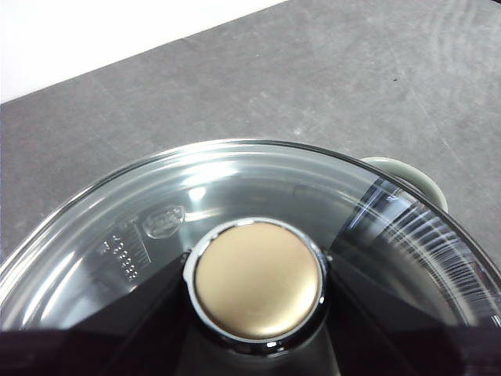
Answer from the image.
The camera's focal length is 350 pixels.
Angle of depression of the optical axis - 51°
